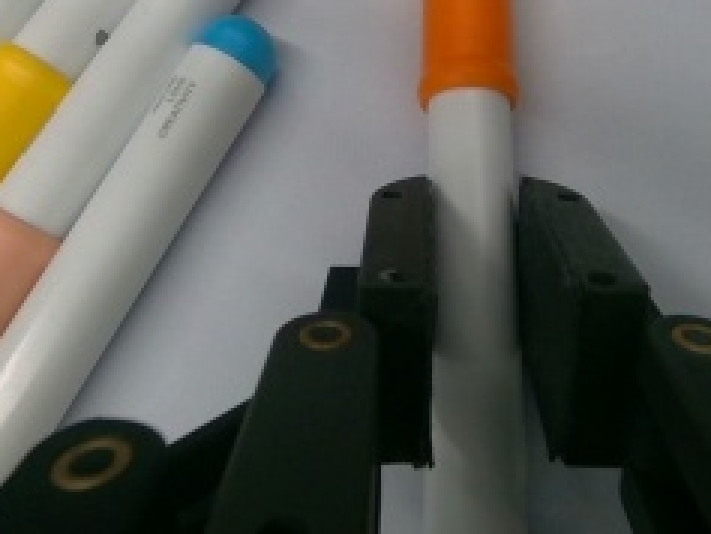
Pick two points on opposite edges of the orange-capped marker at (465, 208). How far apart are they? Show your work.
True size: about 1.1 cm
Endpoints: (437, 209), (515, 208)
Size in the image = sqrt((515 - 437)^2 + (209 - 208)^2) = 78 px
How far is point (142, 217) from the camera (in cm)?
11.0
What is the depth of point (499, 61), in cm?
9.5
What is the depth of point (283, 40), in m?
0.13
